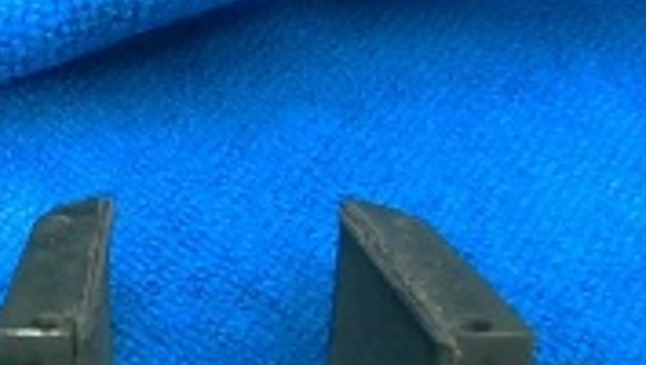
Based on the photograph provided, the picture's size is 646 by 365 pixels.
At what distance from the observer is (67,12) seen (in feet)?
0.388

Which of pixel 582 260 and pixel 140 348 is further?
pixel 582 260

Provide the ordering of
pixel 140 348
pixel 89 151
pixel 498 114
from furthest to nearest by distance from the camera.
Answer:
pixel 498 114 → pixel 89 151 → pixel 140 348

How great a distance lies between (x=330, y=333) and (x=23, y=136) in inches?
2.17

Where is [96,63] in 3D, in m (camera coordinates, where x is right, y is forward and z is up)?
(-0.037, 0.126, 0.019)

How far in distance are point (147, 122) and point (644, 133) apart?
0.258ft

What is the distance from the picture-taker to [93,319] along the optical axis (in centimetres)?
7.6

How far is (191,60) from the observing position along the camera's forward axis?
0.132 meters

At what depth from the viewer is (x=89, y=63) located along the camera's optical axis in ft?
0.413

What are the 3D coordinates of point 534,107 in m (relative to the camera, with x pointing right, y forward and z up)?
(0.033, 0.139, 0.012)

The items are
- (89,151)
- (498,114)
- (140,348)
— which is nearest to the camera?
(140,348)

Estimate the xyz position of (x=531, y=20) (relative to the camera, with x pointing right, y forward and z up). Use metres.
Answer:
(0.033, 0.144, 0.027)

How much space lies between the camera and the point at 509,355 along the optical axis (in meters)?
0.074

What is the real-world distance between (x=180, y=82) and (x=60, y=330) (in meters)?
0.067

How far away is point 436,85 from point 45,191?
2.63 inches

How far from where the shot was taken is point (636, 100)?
142 millimetres

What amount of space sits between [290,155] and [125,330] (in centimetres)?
4.2

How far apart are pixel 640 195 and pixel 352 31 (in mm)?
52

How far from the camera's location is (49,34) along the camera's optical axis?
0.119m

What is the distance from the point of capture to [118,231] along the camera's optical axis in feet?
0.352

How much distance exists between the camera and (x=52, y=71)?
12.3 cm

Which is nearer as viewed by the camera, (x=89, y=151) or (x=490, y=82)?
(x=89, y=151)

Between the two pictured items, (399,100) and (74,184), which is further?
(399,100)
